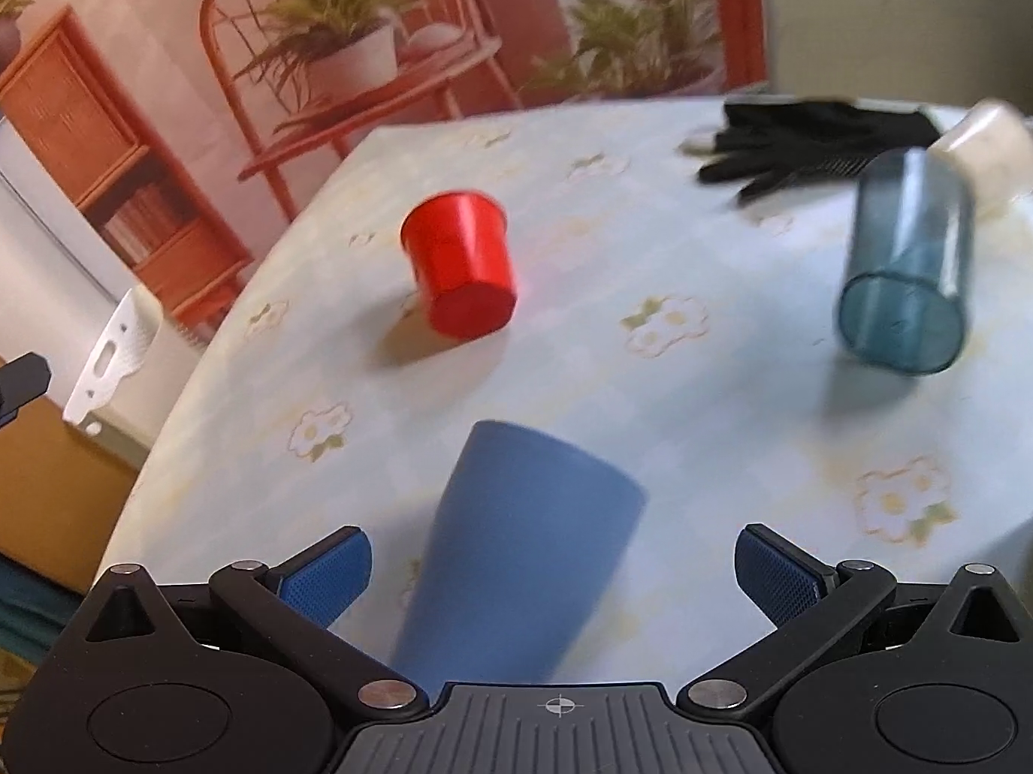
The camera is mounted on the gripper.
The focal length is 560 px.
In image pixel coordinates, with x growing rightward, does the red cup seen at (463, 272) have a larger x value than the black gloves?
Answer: no
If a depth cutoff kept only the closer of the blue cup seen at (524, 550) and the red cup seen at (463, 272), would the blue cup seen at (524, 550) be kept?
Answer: yes
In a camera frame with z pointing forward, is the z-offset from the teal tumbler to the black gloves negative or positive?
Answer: positive
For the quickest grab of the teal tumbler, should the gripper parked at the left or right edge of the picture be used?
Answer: right
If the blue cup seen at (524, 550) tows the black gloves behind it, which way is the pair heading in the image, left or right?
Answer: left
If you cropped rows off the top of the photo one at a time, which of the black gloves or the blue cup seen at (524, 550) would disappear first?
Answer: the black gloves
